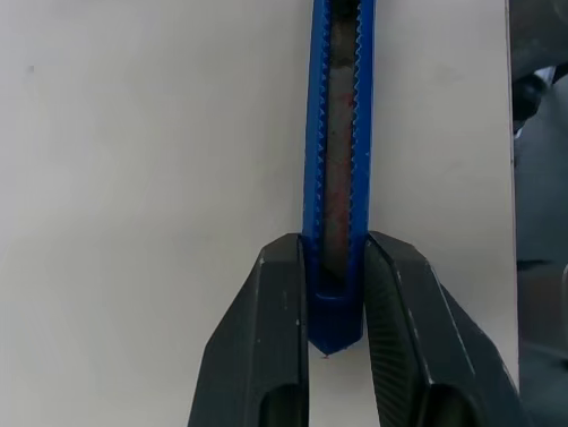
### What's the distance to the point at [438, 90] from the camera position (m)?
0.111 m

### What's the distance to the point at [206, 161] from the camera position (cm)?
12.1 cm

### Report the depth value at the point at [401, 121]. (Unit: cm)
11.1 cm

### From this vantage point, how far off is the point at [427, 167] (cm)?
10.8 cm

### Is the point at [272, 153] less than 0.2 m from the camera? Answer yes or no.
yes

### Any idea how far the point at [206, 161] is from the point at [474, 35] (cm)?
7.8 cm

